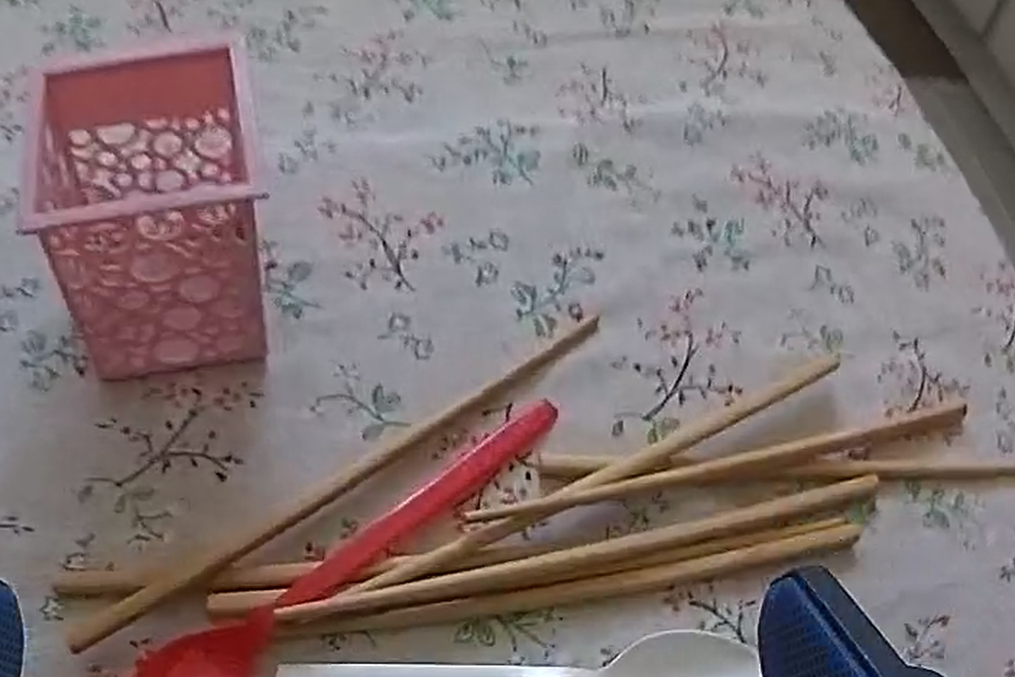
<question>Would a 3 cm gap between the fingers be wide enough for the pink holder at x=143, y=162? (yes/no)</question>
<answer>no</answer>
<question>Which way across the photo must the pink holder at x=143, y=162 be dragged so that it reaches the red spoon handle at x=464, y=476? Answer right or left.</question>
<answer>right</answer>
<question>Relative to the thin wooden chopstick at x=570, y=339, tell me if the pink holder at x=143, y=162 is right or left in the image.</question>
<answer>left</answer>
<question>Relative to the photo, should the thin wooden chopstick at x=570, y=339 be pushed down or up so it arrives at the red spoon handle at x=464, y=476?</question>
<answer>down</answer>
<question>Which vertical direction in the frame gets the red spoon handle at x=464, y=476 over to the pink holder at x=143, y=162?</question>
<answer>up</answer>
